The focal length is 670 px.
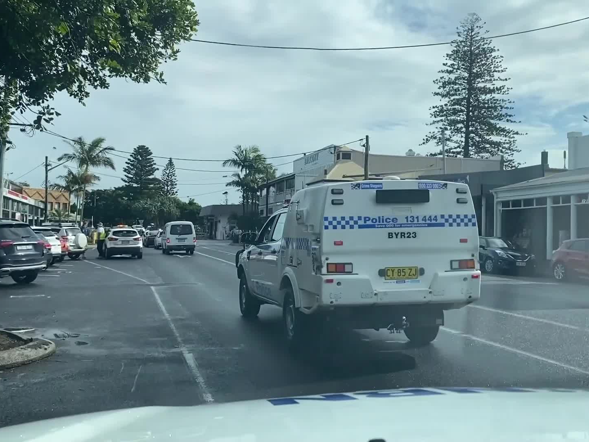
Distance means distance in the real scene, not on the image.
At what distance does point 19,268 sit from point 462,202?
1300 centimetres

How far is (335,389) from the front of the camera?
21.7ft

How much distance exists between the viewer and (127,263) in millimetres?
29034

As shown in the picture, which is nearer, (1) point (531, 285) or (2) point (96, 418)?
(2) point (96, 418)

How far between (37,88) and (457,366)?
6836mm

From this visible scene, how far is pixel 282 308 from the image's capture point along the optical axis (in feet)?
31.7

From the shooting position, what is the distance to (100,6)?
824 cm

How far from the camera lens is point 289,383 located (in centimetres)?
684

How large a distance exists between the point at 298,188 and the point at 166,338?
57637 millimetres

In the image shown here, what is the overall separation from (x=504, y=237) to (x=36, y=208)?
57.2 meters

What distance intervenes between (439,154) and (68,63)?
172 feet

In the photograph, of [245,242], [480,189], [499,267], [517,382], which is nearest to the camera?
[517,382]

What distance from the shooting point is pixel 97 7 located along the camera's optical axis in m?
8.25

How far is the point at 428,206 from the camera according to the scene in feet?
27.8

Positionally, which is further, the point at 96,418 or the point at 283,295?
the point at 283,295

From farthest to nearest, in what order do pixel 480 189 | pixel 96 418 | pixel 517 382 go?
pixel 480 189 > pixel 517 382 > pixel 96 418

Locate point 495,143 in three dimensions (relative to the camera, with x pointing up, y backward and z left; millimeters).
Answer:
(6431, -55041, -16634)

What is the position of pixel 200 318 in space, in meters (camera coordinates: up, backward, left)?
(-1.73, -11.78, 1.66)

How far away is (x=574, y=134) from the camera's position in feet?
114

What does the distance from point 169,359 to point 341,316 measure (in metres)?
2.17

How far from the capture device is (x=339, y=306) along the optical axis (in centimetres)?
801

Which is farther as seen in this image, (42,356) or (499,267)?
(499,267)

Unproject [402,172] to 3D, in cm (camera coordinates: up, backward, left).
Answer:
(386, -5359, -867)
